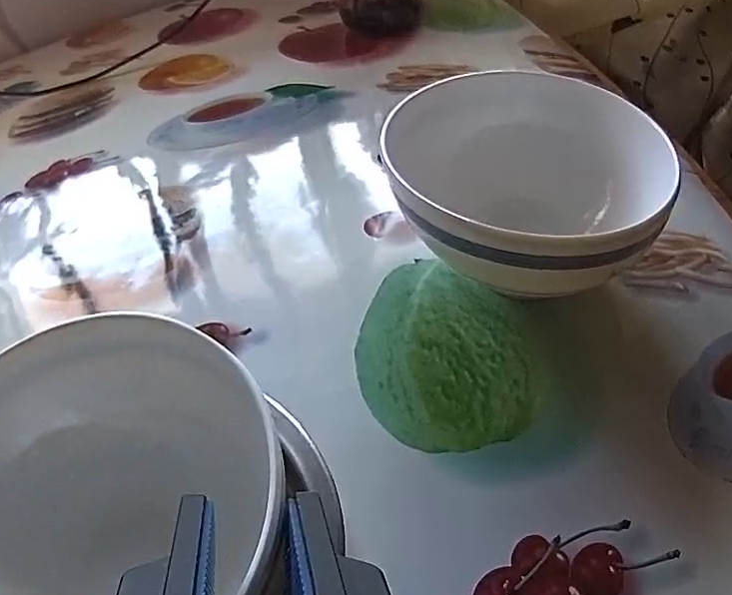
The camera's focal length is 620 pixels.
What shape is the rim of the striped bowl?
The rim of the striped bowl is round.
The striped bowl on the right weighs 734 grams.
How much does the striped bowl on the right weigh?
734 grams
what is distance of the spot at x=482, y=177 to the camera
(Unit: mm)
Approximately 254 mm.
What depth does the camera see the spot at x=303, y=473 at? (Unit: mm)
Approximately 153 mm.
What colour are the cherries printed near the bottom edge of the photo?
Dark red
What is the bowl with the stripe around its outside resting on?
The striped bowl is resting on the table covered with printed pictures of food.
